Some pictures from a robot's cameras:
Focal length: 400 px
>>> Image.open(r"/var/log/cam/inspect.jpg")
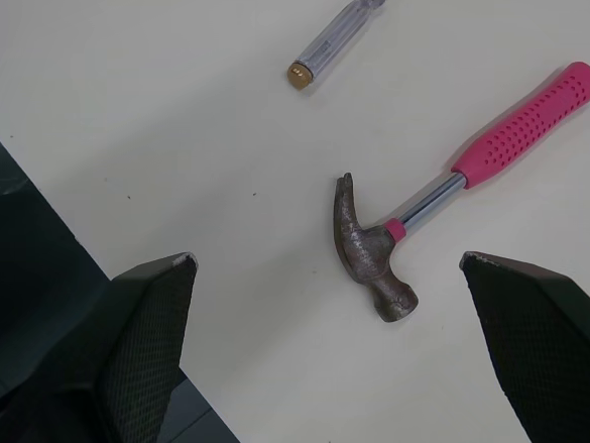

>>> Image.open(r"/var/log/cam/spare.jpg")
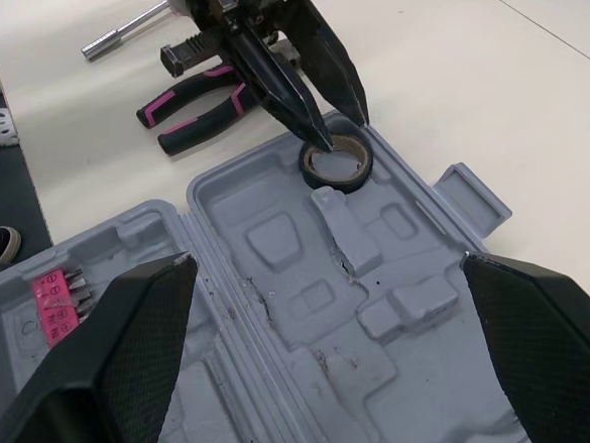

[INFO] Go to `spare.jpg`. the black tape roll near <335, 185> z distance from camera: 231mm.
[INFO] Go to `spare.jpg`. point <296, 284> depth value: 212mm.
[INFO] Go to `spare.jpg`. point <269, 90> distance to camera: 188mm.
